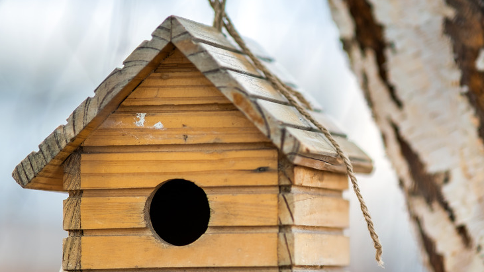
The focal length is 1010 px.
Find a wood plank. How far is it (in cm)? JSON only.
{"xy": [172, 253], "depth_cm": 56.4}
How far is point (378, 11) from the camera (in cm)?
46.5
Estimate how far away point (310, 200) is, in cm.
57.5
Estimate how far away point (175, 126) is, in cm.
56.7
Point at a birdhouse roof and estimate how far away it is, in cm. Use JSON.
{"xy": [224, 77], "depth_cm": 54.9}
